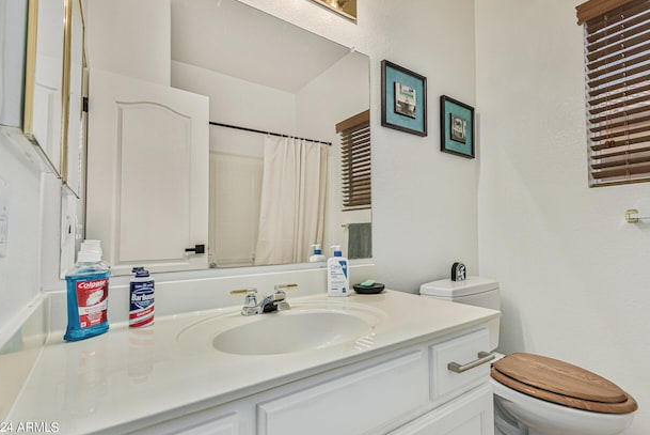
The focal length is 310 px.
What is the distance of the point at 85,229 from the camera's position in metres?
0.79

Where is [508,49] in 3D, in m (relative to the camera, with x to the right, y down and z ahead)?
(1.00, -0.91, 1.71)

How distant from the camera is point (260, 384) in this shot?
18.9 inches

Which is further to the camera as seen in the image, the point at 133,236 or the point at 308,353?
the point at 133,236

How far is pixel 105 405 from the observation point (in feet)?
1.34

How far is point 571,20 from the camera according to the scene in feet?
4.83

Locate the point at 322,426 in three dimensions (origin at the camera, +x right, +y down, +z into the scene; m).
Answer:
(0.00, 0.37, 0.54)

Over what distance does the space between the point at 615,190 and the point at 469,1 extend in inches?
52.0

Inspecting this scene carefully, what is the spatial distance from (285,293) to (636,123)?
156 cm

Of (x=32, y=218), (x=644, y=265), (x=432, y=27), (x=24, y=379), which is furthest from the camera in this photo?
(x=432, y=27)

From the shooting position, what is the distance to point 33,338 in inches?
21.6

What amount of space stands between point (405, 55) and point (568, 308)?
4.63ft

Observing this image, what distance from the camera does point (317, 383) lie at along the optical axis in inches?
21.7

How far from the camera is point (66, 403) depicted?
416 millimetres

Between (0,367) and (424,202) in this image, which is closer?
(0,367)

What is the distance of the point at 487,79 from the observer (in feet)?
5.93

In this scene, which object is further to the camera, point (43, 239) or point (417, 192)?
point (417, 192)

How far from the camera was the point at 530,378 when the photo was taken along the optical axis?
3.41 ft

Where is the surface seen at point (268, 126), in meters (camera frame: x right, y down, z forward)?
(-0.20, -0.31, 1.08)

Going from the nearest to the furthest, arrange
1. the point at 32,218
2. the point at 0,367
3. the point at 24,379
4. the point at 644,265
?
the point at 0,367, the point at 24,379, the point at 32,218, the point at 644,265

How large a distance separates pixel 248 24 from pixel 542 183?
1505 mm

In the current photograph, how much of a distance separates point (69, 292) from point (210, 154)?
50 cm

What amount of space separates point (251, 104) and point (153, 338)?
2.48ft
